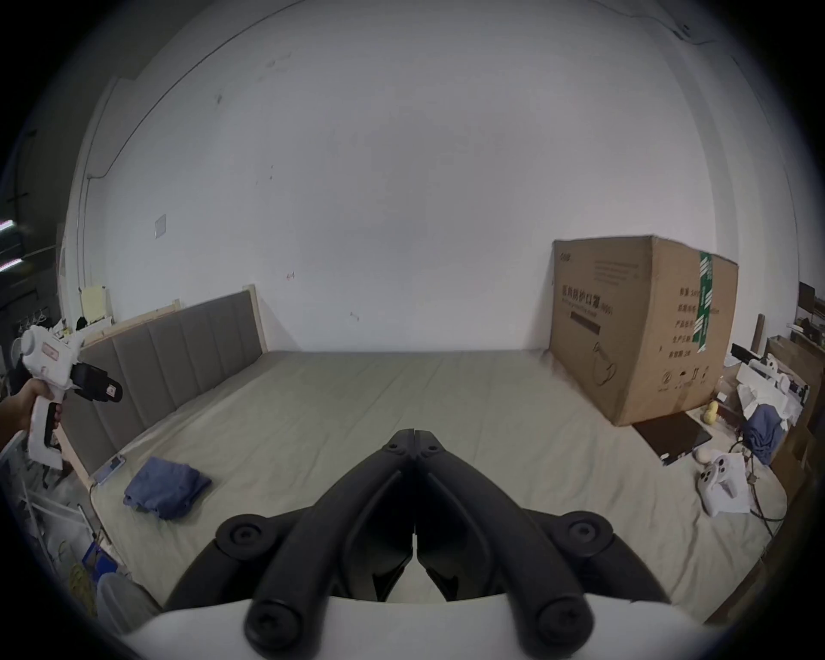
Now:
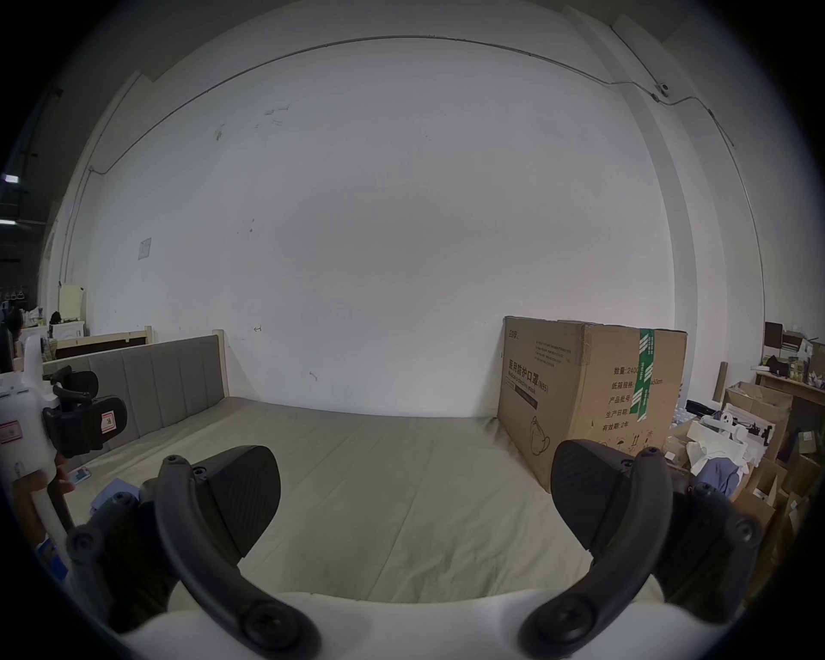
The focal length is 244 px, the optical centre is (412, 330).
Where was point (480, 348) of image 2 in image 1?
[530, 274]
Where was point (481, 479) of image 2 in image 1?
[547, 411]
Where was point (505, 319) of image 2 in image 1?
[555, 243]
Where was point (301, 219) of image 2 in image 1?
[325, 157]
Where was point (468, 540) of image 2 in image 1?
[544, 478]
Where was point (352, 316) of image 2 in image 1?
[392, 248]
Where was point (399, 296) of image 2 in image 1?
[441, 222]
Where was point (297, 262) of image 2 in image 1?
[326, 201]
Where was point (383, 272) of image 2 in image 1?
[421, 199]
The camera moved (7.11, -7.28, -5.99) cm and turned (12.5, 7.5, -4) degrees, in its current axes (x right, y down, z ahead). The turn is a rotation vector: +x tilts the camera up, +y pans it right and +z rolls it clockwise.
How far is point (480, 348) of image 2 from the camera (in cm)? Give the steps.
Match in image 1: (530, 274)
Lens distortion: too large to triangulate
Estimated depth ≈ 111.6 cm
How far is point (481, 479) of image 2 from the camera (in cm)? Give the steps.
Match in image 1: (547, 411)
Lens distortion: too large to triangulate
Estimated depth ≈ 63.5 cm
